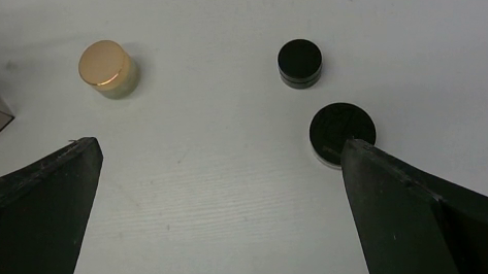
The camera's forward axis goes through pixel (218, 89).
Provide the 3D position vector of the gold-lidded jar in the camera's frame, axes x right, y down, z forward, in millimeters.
(-120, -24, 445)
